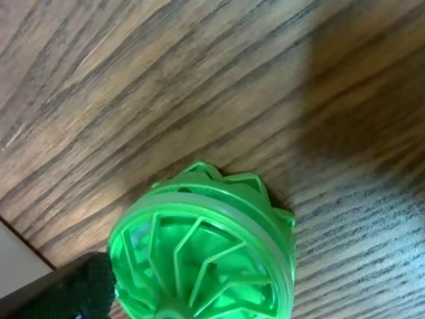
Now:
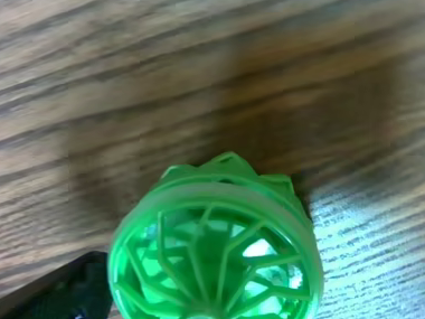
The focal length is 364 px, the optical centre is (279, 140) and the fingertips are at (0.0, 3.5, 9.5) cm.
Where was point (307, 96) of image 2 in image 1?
[365, 92]
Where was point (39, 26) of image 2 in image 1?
[120, 97]
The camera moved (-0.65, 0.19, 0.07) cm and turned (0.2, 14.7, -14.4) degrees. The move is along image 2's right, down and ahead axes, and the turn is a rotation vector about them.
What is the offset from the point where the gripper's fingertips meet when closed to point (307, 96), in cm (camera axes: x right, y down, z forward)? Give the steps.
In image 1: (365, 92)
Lens distortion: small
With the camera's turn undone = (365, 92) rotated by (-0.2, -14.7, 14.4) degrees = (280, 105)
Shift in x = 280 - 307 = -27 px
Pixels from centre = 280 - 279 = 1 px
Depth = (focal length · move right - pixels from centre · move ahead) / shift = (364 · (-0.65) - 1 · 0.07) / (-27) = (-236.6 - 0.07) / (-27) = -236.67 / (-27) = 8.8 cm
Right of the camera = (x - centre x) · depth / focal length = (307 - 279) · 8.8 / 364 = 0.7 cm
Down from the camera = (y - centre y) · depth / focal length = (96 - 140) · 8.8 / 364 = -1.1 cm
Offset = (right, down, depth) - fingertips = (0.7, -1.1, 8.8) - (0.0, 3.5, 9.5) = (0.7, -4.6, -0.7) cm
Between the fingers? no
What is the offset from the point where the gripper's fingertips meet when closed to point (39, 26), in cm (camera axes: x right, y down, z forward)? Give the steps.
In image 1: (120, 97)
Lens distortion: small, but the parallax is too slight for a reliable depth
Estimated depth ≈ 8.9 cm
Right of the camera = (x - centre x) · depth / focal length = (39 - 279) · 8.9 / 364 = -5.9 cm
Down from the camera = (y - centre y) · depth / focal length = (26 - 140) · 8.9 / 364 = -2.8 cm
Offset = (right, down, depth) - fingertips = (-5.9, -2.8, 8.9) - (0.0, 3.5, 9.5) = (-5.9, -6.3, -0.6) cm
Between the fingers? no
